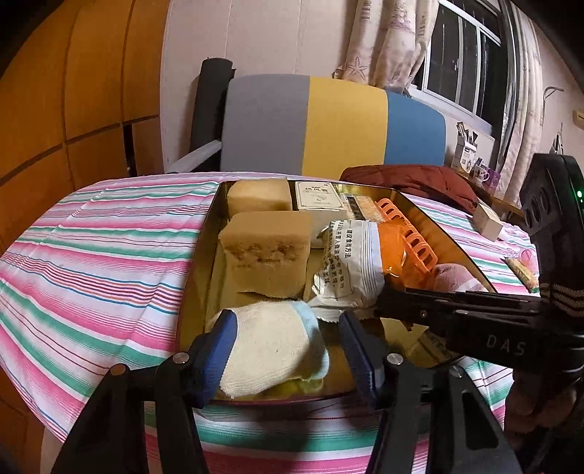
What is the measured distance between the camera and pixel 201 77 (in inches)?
31.90

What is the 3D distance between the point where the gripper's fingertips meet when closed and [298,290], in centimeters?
5.5

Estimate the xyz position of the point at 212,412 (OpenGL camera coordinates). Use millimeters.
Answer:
(-38, -80, -90)

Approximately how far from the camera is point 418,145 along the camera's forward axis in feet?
2.819

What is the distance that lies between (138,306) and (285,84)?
102.3 cm

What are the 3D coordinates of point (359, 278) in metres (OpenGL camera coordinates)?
(0.049, -0.016, -0.145)

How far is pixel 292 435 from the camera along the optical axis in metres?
0.104

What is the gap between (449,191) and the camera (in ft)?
1.587

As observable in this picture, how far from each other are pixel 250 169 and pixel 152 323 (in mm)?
900

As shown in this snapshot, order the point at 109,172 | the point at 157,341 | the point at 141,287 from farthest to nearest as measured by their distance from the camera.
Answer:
the point at 109,172
the point at 141,287
the point at 157,341

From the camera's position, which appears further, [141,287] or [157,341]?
[141,287]

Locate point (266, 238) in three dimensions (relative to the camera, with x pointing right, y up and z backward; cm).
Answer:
(-1.5, 1.2, -16.6)

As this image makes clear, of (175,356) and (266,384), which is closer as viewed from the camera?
(175,356)

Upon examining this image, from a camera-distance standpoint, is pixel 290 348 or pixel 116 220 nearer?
pixel 290 348

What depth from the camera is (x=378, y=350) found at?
0.253ft

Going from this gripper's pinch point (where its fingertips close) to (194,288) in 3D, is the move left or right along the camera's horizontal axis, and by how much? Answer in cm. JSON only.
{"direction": "left", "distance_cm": 6.4}

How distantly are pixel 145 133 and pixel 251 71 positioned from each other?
0.664m

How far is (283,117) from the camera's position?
33.17 inches

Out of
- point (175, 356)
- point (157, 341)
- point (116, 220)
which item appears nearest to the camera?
point (175, 356)

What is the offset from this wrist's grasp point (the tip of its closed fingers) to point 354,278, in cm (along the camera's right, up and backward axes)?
(4.6, 1.9, -1.7)

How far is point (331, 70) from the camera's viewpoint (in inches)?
35.08

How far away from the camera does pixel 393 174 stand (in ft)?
1.843

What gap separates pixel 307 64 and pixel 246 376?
1.337 m

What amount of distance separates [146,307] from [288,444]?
0.162 metres

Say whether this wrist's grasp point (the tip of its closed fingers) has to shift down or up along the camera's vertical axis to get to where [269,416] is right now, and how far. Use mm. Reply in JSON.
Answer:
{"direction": "down", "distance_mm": 54}

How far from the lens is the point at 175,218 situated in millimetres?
303

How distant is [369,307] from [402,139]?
3.395 feet
